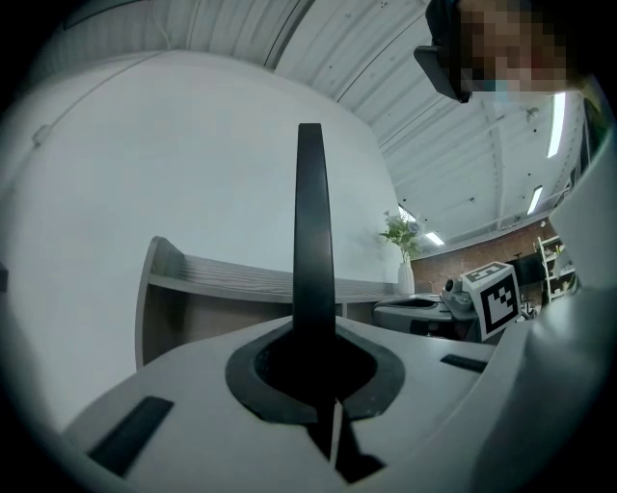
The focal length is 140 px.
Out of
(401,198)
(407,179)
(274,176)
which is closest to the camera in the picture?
(274,176)

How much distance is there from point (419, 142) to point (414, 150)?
14.3 cm

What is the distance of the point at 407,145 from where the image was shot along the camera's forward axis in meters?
1.39

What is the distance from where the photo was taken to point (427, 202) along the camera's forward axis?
229.6 centimetres

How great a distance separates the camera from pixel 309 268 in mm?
77

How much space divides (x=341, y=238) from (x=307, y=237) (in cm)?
43.4

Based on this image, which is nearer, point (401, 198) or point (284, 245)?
point (284, 245)

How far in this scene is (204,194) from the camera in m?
0.31

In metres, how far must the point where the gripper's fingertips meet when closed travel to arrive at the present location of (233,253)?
0.27

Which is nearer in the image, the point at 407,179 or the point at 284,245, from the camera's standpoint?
the point at 284,245

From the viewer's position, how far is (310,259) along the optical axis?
0.08 m

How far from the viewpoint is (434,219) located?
2.77m

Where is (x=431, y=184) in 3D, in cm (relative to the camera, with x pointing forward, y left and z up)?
(187.0, -203.0, 100.9)

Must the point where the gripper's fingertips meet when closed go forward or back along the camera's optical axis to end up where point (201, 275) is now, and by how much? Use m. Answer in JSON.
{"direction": "forward", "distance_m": 0.150}

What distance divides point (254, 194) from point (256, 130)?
1.002 feet

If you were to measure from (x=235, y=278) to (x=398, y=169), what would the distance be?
7.813ft

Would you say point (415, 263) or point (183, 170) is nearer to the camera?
point (183, 170)

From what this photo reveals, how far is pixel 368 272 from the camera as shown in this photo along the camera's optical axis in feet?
1.72

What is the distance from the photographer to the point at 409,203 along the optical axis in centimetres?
242.3

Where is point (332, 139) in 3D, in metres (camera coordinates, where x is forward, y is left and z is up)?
(0.687, -0.132, 0.582)

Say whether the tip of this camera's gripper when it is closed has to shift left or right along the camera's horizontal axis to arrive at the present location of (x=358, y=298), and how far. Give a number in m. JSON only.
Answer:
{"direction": "right", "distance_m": 0.095}

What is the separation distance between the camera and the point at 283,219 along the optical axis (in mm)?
404

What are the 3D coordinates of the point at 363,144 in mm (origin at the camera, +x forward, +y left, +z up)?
(898, -407, 734)

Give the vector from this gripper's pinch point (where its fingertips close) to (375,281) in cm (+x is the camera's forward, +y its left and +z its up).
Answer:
(41.9, -25.5, -8.8)

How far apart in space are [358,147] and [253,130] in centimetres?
68.7

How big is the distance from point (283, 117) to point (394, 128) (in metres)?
1.46

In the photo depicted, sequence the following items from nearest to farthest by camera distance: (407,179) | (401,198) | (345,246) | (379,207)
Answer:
(345,246)
(379,207)
(407,179)
(401,198)
